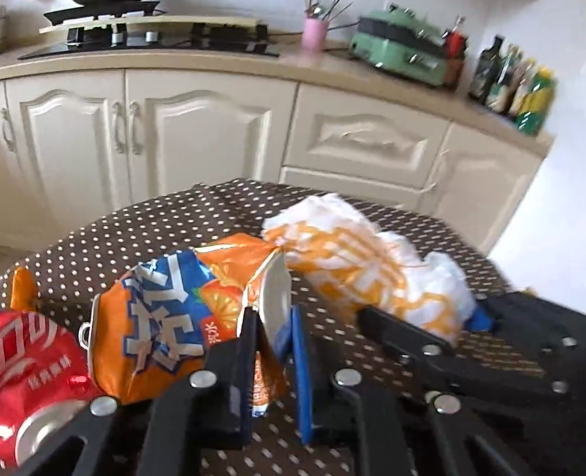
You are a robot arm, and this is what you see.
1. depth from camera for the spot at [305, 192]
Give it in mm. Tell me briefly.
Depth: 374 mm.
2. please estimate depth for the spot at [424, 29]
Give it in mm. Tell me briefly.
Roughly 671 mm from the viewpoint.
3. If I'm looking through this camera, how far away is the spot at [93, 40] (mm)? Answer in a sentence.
It's roughly 699 mm from the lens.
